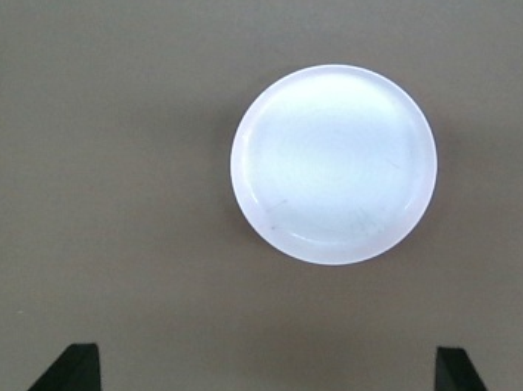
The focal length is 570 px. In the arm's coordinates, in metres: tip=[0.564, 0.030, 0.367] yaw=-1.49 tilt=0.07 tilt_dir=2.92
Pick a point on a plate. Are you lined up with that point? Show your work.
Plate: pixel (334, 165)
Going straight down, the gripper lands at: (303, 146)
Gap right in the image ≈ 0.029 m
Gap up in the image ≈ -0.018 m
Image right, in the arm's axes = (cos(yaw), sin(yaw)) = (cos(-1.49), sin(-1.49)) = (0.081, -0.997)
Image up, in the arm's axes = (-sin(yaw), cos(yaw)) = (0.997, 0.081)
Move = gap right × image right + gap up × image up = 0.029 × (0.081, -0.997) + (-0.018) × (0.997, 0.081) = (-0.016, -0.030) m
New position = tip + move = (0.564, 0.030) + (-0.016, -0.030) = (0.548, 0.000) m
Distance to move = √((-0.016)² + (-0.030)²) = 0.034 m
Lined up (within 0.02 m)? 0.034 ≥ 0.02, so no
